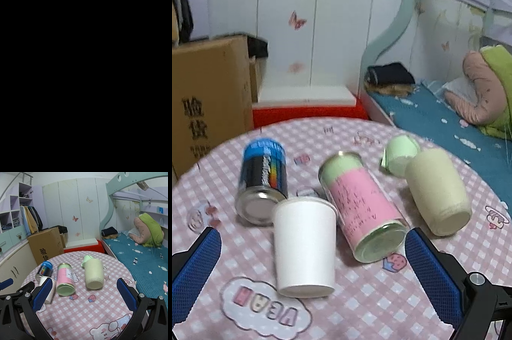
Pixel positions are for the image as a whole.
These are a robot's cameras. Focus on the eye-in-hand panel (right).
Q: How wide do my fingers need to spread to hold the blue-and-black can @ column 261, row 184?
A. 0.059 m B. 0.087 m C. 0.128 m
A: A
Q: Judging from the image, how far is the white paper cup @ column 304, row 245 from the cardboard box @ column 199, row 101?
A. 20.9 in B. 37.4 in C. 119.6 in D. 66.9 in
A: B
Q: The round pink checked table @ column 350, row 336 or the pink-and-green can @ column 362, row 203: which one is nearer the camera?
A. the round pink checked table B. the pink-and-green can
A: A
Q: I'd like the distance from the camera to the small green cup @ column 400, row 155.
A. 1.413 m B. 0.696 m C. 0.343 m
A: C
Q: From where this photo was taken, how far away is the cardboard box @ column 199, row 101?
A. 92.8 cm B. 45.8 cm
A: A
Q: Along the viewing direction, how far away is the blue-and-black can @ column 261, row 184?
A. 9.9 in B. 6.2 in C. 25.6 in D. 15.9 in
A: A
